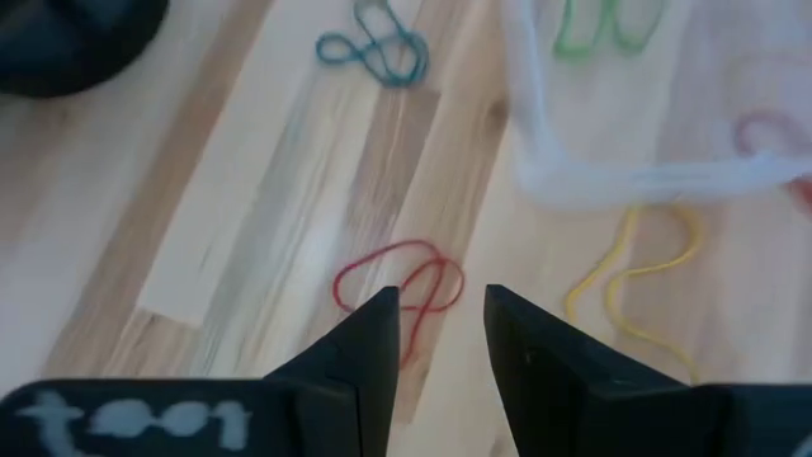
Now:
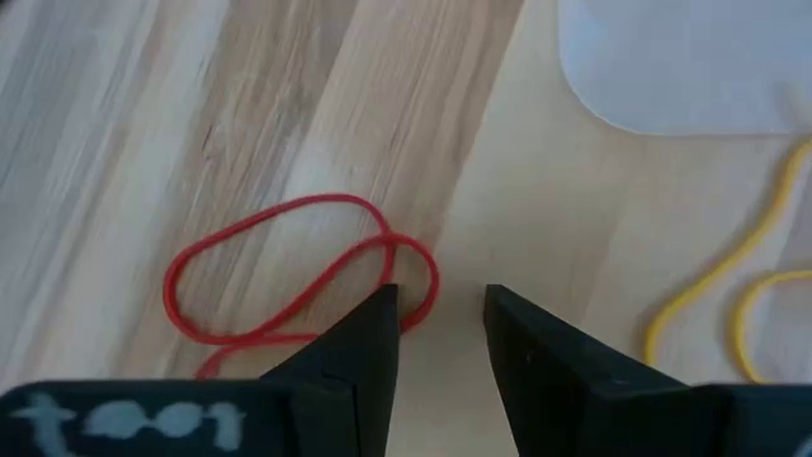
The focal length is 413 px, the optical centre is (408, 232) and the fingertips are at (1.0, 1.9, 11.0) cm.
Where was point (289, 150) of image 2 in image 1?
[391, 220]
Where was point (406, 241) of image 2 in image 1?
[449, 261]
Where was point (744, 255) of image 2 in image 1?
[610, 263]
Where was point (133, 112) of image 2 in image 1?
[314, 211]
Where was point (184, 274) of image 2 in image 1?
[342, 280]
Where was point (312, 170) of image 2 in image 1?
[403, 229]
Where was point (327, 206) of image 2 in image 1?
[410, 246]
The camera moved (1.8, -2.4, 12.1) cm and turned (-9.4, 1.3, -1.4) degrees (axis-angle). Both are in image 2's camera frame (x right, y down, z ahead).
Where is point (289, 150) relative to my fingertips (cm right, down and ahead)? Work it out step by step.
Match in image 1: (391, 220)
Lens distortion: small
With the camera's turn undone = (391, 220) rotated by (9.4, -1.3, 1.4) degrees = (382, 151)
Parallax in x = 382 - 289 = 93 px
Pixels from centre = 382 - 408 = -26 px
Depth = (focal length * move right - pixels from centre * move ahead) / parallax = (413 * 1.8 - (-26) * 12.1) / 93 = (743.4 - (-314.6)) / 93 = 1058 / 93 = 11.4 cm
Right of the camera = (x - centre x) * depth / focal length = (289 - 408) * 11.4 / 413 = -3.3 cm
Down from the camera = (y - centre y) * depth / focal length = (150 - 232) * 11.4 / 413 = -2.3 cm
Offset = (right, down, depth) - fingertips = (-3.3, -2.3, 11.4) - (1.0, 1.9, 11.0) = (-4.3, -4.2, 0.4) cm
Between the fingers? no
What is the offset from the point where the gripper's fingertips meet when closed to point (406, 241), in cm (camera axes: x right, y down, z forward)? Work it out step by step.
Match in image 1: (449, 261)
Lens distortion: small
With the camera's turn undone = (449, 261) rotated by (9.4, -1.3, 1.4) degrees = (440, 194)
Parallax in y = 194 - 241 = -47 px
Pixels from centre = 194 - 232 = -38 px
Depth = (focal length * move down - pixels from centre * move ahead) / parallax = (413 * (-2.4) - (-38) * 12.1) / (-47) = (-991.2 - (-459.8)) / (-47) = -531.4 / (-47) = 11.3 cm
Right of the camera = (x - centre x) * depth / focal length = (406 - 408) * 11.3 / 413 = -0.1 cm
Down from the camera = (y - centre y) * depth / focal length = (241 - 232) * 11.3 / 413 = 0.2 cm
Offset = (right, down, depth) - fingertips = (-0.1, 0.2, 11.3) - (1.0, 1.9, 11.0) = (-1.1, -1.7, 0.3) cm
Between the fingers? maybe
